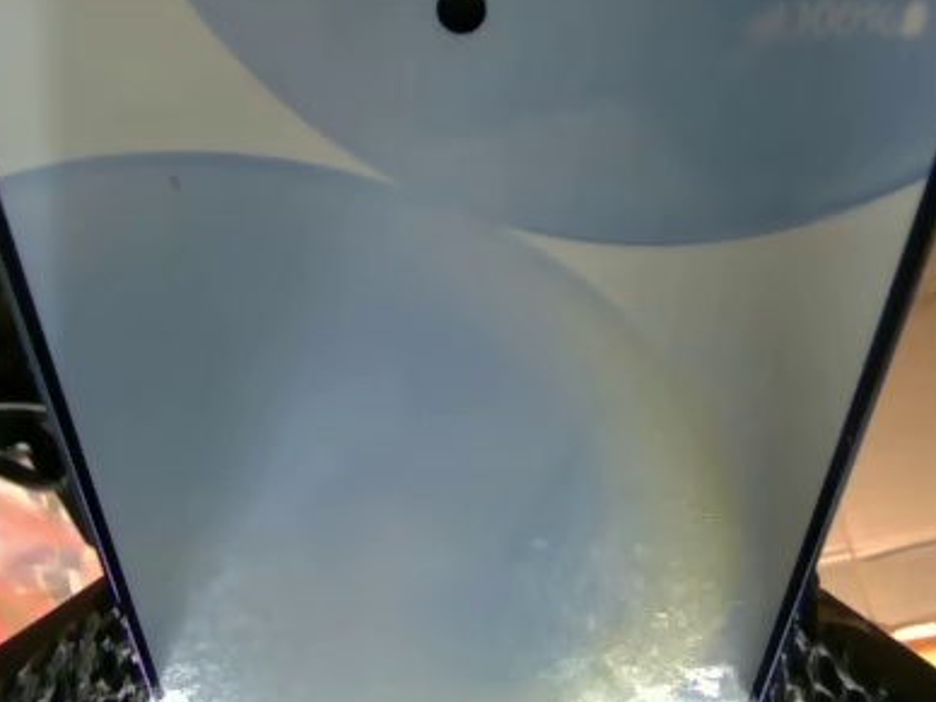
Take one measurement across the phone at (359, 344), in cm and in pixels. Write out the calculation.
Actual span: about 7.4 cm
Endpoints: (28, 341), (892, 351)
Apparent span = sqrt((892 - 28)^2 + (351 - 341)^2) = 864 px
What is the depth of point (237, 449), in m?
0.07
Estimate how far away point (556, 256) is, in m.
0.06
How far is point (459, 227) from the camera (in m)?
0.06
